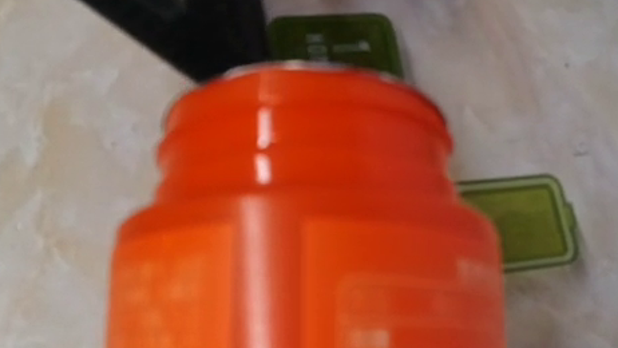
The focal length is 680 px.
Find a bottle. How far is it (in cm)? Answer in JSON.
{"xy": [306, 312], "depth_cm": 6.4}
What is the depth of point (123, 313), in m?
0.07
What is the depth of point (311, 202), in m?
0.07
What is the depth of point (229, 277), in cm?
6.7
